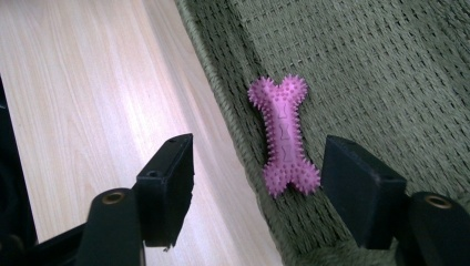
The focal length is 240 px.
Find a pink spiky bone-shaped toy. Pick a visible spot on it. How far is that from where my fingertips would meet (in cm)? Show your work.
Where the fingertips would meet: pixel (253, 146), depth: about 11.2 cm
Pink spiky bone-shaped toy: pixel (284, 134), depth: about 22.6 cm
Ahead = object depth - fingertip depth = 22.6 - 11.2 = 11.4 cm
Right of the fingertips: about 3.8 cm
Down from the fingertips: about -0.5 cm
Straight-line distance = sqrt(ahead^2 + right^2 + down^2) = sqrt(11.4^2 + 3.8^2 + (-0.5)^2) = 12.0 cm
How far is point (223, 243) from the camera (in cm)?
24.5
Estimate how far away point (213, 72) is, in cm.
14.8
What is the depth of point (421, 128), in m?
0.243
